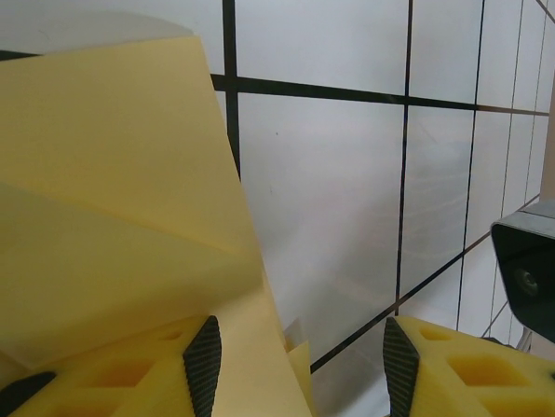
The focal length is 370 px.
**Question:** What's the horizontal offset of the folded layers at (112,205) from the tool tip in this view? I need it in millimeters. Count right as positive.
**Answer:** -40

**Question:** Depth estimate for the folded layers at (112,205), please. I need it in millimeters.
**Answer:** 77

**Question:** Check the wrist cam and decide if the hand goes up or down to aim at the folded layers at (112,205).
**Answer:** up

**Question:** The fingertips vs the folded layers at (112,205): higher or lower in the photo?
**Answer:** lower

